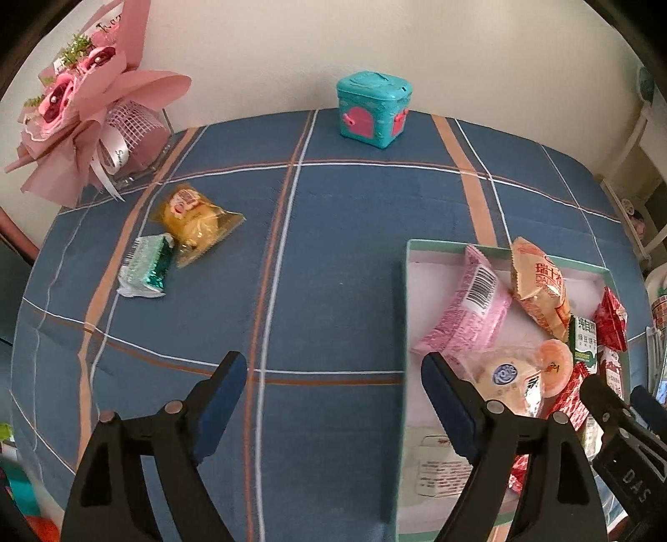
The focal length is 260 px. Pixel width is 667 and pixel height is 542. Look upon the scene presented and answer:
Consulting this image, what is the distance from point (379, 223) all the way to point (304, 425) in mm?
185

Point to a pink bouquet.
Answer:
(84,104)

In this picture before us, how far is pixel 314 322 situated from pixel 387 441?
0.108 metres

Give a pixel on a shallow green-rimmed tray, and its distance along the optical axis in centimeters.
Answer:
(406,316), 17.0 centimeters

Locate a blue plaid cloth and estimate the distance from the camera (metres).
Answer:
(333, 249), 0.225 metres

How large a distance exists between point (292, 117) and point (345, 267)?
28.5cm

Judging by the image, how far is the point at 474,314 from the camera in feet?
0.517

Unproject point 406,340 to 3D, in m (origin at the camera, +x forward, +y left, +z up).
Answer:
(0.170, -0.051, -0.037)

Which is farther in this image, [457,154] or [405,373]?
[457,154]

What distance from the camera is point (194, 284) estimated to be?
0.219m

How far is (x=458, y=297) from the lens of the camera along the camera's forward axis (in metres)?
0.170

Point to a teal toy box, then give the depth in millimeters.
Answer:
(372, 111), 244 millimeters

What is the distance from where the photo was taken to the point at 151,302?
0.213m

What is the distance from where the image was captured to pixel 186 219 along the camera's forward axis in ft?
0.679

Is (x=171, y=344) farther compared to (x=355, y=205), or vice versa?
(x=355, y=205)

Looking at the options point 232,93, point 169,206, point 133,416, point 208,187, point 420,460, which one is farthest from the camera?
point 232,93

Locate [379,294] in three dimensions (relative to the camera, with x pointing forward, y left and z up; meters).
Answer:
(0.206, -0.038, -0.007)

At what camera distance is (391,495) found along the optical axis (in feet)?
0.456

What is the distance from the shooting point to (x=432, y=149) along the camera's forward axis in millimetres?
286

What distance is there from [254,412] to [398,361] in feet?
0.382

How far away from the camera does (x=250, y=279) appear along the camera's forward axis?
0.218 meters
